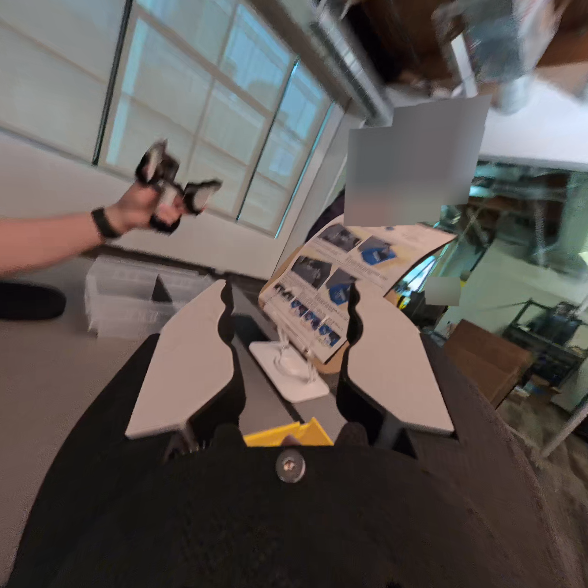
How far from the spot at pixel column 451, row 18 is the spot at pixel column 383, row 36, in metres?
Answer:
1.31 meters
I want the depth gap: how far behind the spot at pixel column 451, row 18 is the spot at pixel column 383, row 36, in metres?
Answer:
0.97 meters
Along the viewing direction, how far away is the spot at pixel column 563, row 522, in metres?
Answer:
1.80 meters
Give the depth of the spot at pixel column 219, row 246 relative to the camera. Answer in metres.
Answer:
3.38 meters
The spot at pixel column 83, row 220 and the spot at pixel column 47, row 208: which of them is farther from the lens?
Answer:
The spot at pixel column 47, row 208
